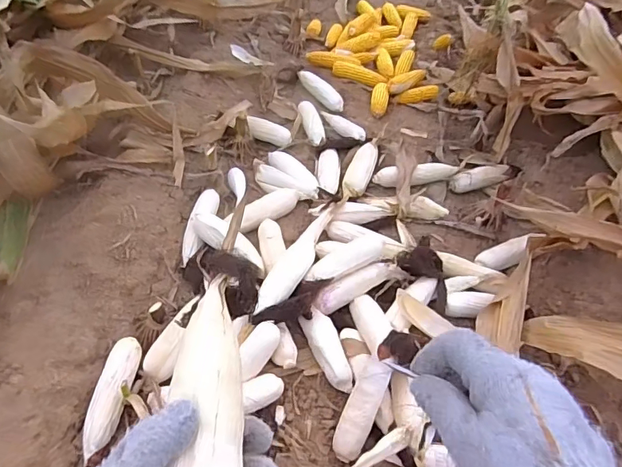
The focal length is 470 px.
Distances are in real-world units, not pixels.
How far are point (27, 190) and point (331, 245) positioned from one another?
69.1 centimetres

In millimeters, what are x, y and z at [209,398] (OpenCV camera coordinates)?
(-63, 102, 286)

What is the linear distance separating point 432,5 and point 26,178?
1804mm

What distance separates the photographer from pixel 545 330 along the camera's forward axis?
0.889 m

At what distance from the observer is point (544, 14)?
151.2cm

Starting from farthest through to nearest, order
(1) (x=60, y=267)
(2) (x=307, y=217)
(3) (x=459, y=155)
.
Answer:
(3) (x=459, y=155) > (2) (x=307, y=217) > (1) (x=60, y=267)

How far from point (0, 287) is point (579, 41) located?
147.8 centimetres

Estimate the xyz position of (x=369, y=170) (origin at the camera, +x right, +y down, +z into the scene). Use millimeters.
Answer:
(147, -159, 1206)

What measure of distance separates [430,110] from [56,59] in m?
1.079

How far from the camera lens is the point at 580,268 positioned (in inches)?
44.27

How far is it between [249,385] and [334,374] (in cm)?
16.2

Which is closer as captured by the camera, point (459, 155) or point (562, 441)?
point (562, 441)

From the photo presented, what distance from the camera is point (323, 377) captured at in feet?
2.857

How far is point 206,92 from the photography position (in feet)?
4.592

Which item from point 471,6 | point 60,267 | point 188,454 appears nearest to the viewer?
point 188,454

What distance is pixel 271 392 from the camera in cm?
79.8

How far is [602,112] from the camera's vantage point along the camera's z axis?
1184 mm

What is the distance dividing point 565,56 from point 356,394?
1.187 meters

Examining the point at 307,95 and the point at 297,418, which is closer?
the point at 297,418

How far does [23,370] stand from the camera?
774 millimetres

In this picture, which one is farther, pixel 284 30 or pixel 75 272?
pixel 284 30

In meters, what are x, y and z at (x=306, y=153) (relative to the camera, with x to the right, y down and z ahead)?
(-0.015, -0.224, 1.312)

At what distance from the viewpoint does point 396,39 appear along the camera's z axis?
172.6 cm
